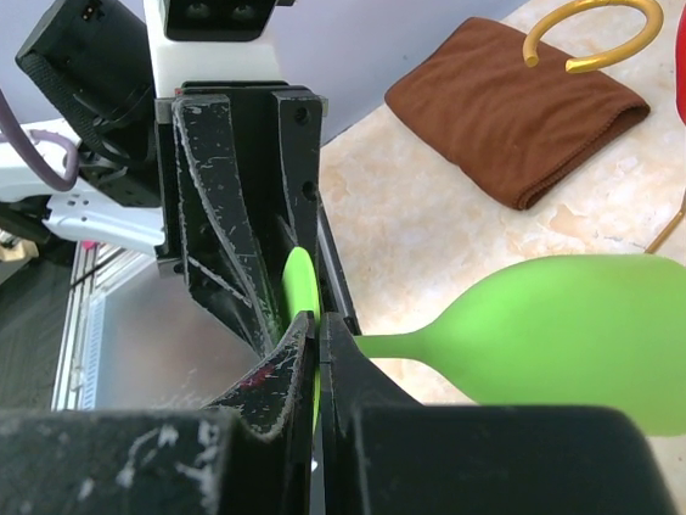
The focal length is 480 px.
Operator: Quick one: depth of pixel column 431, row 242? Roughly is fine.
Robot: 21 inches
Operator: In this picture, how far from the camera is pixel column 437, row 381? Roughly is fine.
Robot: 18 inches
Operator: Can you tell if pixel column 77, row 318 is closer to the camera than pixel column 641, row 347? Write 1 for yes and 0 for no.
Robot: 0
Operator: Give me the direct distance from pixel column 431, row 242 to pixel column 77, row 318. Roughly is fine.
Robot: 29 inches
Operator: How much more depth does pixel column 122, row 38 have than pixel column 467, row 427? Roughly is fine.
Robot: 8 inches
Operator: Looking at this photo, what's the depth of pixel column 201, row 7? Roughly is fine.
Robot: 7 inches
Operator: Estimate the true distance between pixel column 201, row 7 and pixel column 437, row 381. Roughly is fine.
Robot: 15 inches
